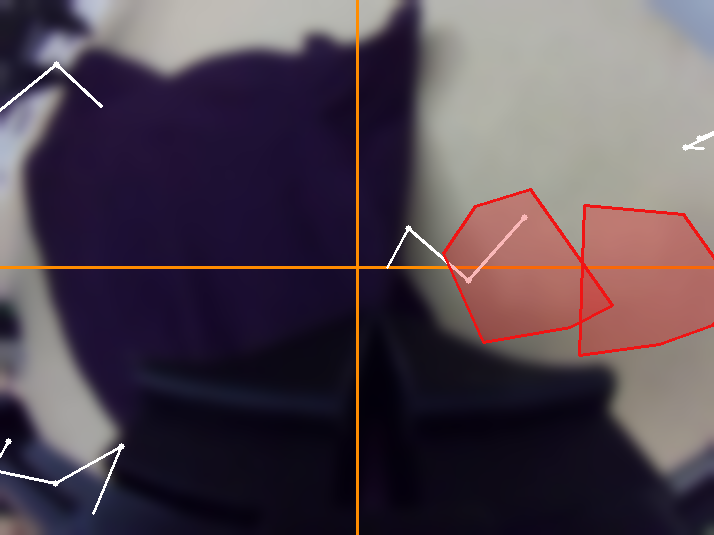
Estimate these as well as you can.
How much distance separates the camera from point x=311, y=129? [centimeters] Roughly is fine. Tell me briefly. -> Seen from the camera, point x=311, y=129 lies at a depth of 15cm.
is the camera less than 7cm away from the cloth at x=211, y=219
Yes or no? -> No.
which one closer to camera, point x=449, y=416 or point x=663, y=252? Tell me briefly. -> Point x=449, y=416 and point x=663, y=252 differ in depth, and the closer of them is point x=449, y=416.
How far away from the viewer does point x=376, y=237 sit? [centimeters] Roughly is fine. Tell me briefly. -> Seen from the camera, point x=376, y=237 lies at a depth of 14cm.
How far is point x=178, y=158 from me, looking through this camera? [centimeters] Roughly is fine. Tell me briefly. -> Seen from the camera, point x=178, y=158 lies at a depth of 18cm.
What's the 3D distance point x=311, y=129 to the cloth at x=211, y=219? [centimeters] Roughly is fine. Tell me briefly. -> Point x=311, y=129 and the cloth at x=211, y=219 are 7cm apart.
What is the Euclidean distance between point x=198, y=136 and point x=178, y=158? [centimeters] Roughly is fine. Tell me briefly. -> Measured in 3D, the distance from point x=198, y=136 to point x=178, y=158 is 2cm.
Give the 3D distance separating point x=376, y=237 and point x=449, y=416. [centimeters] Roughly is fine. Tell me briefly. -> Point x=376, y=237 and point x=449, y=416 sit about 11cm from each other.
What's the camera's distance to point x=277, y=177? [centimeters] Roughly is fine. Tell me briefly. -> Looking through the camera, point x=277, y=177 is about 16cm away.
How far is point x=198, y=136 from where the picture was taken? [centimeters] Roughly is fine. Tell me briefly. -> Relative to the camera, point x=198, y=136 sits at a depth of 18cm.
